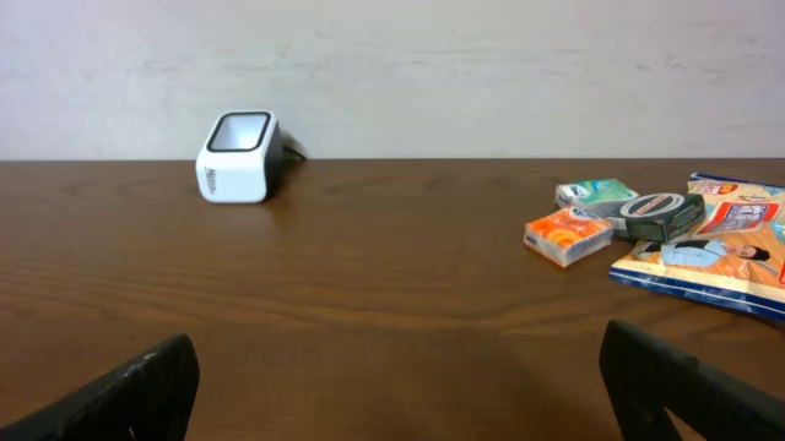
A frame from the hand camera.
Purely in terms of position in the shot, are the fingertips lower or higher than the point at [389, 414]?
In the shot, the fingertips appear higher than the point at [389, 414].
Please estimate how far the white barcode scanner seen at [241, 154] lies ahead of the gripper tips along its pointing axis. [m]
I'd say 0.401 m.
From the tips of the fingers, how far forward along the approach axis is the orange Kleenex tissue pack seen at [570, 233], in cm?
26.9 cm from the fingertips.
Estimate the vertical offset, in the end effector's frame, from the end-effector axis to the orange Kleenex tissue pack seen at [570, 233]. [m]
Move 0.099 m down.
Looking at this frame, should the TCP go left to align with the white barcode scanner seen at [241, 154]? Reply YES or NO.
YES
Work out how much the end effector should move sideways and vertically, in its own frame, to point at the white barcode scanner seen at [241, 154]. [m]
Go 0.184 m left and 0.059 m down.
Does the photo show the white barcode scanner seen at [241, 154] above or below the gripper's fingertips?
In the photo, the white barcode scanner seen at [241, 154] is above the gripper's fingertips.
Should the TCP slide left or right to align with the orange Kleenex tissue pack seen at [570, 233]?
Right, that's it.
